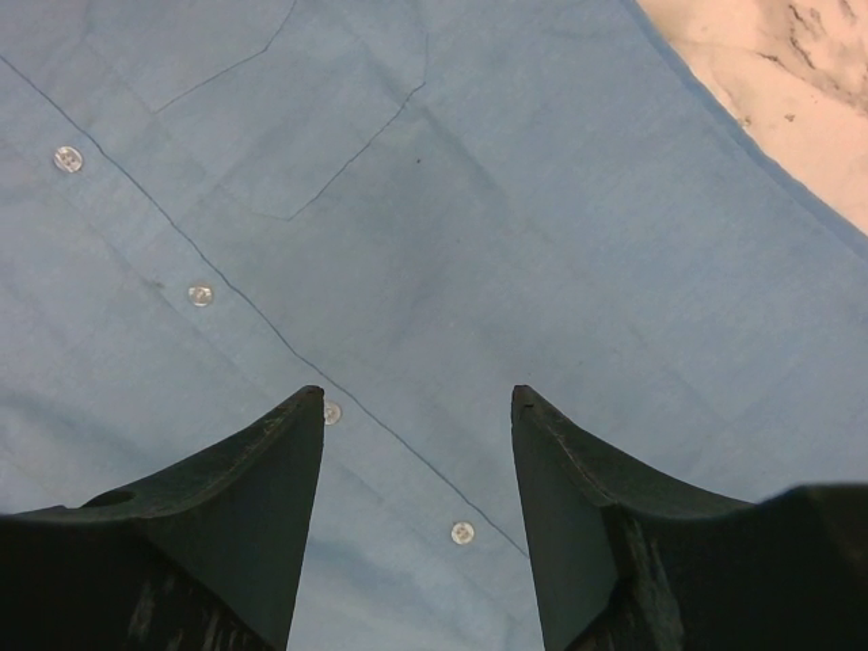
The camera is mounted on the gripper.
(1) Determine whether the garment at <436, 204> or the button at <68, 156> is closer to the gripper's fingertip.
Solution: The garment.
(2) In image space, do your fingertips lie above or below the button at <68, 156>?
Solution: Below.
